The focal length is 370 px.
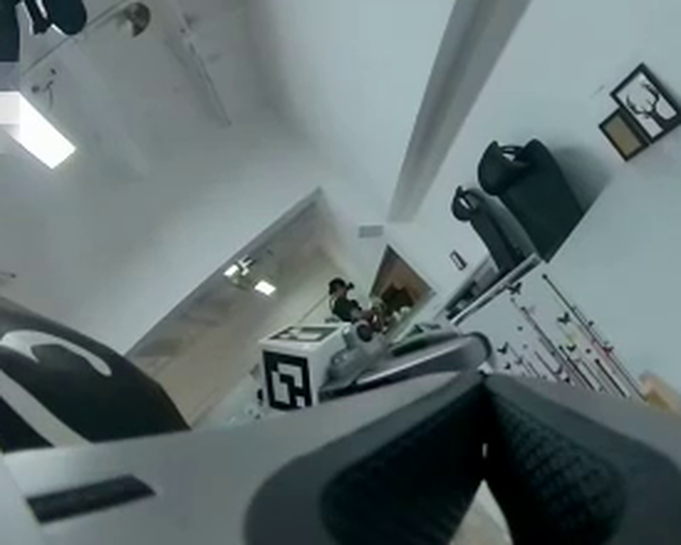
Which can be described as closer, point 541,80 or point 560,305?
point 560,305

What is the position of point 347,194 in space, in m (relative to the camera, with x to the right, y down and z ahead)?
(0.045, -0.642, 3.187)

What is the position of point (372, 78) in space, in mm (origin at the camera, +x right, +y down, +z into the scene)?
(94, -837, 1532)

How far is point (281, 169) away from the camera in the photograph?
324.6 cm

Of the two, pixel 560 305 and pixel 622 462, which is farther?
pixel 560 305

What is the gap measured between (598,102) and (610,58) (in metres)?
0.161

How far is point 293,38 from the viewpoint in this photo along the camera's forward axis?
193.2 centimetres

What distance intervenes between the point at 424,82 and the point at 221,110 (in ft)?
7.548

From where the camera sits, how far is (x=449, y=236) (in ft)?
8.302

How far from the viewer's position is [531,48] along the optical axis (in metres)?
0.883

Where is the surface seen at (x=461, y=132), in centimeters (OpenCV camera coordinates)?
(50.5, -61.5, 152.1)

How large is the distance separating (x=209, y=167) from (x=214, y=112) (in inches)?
18.29

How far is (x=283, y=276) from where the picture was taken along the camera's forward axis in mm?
5537

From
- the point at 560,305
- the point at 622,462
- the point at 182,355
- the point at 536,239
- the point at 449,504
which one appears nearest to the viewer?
the point at 622,462

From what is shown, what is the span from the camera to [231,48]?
2.505 metres

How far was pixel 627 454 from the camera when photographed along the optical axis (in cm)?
5.7

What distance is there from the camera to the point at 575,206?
1.013m

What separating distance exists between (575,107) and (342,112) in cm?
143.7

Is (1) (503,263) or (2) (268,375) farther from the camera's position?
(1) (503,263)

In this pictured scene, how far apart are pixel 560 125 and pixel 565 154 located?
129 millimetres

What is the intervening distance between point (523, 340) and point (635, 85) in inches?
36.02

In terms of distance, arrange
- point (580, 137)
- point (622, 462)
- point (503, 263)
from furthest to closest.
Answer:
point (503, 263), point (580, 137), point (622, 462)

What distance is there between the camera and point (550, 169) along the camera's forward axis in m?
1.012
